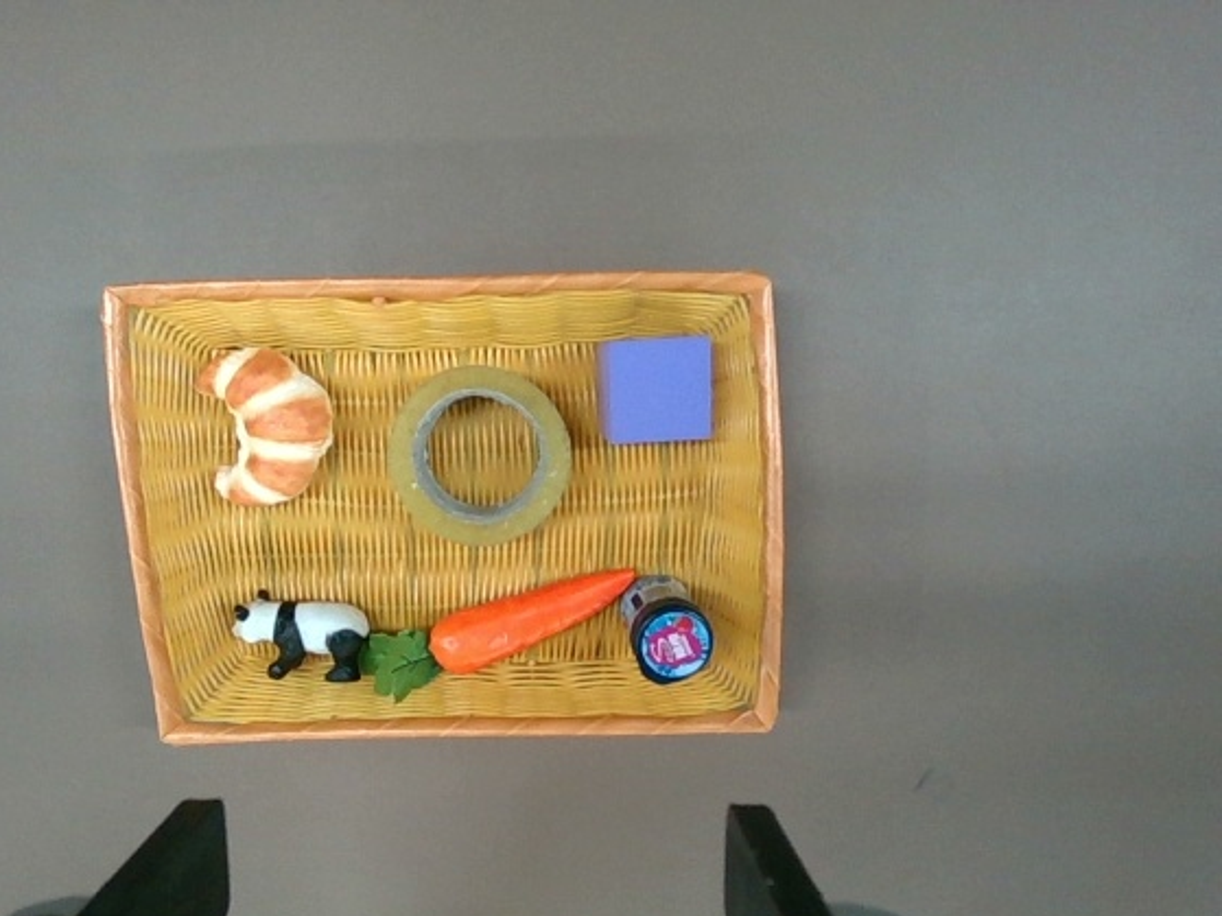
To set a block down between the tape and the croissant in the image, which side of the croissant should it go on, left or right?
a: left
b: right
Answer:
b
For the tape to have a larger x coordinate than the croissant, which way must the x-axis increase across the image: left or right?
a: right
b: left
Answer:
a
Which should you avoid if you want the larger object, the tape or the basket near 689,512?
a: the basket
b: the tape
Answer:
b
